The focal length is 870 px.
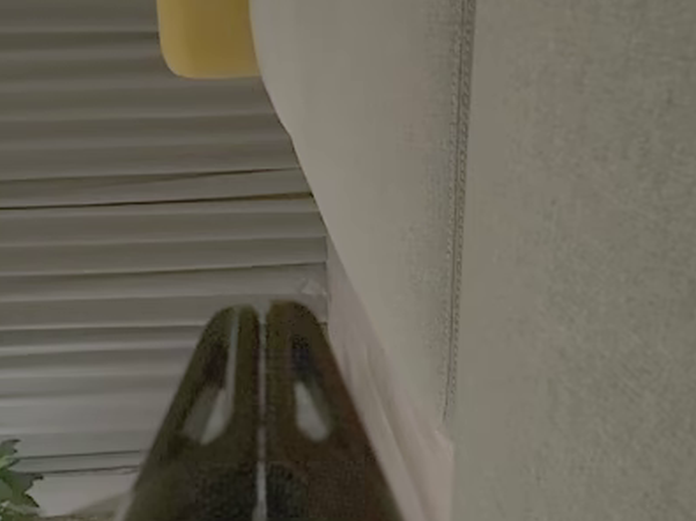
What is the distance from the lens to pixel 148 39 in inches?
142.04

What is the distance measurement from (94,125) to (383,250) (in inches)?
126.72

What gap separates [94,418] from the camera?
414.9 cm

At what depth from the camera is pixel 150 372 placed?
161.33 inches

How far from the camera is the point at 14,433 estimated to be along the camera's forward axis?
4120mm

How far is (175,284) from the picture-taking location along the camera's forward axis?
3985mm

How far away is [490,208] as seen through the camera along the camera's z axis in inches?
14.38

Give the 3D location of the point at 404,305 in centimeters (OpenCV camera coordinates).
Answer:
(4.3, 3.6, 69.5)

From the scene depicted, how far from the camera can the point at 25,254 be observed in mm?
3843

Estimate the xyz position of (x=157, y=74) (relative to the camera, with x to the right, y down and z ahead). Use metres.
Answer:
(-0.816, -0.795, 3.661)

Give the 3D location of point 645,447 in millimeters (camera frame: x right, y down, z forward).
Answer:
(76, 49, 234)

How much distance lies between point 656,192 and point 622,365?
0.051 metres

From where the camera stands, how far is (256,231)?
395.4 centimetres

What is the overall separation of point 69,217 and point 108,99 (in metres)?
0.567

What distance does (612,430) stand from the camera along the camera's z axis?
0.829 feet
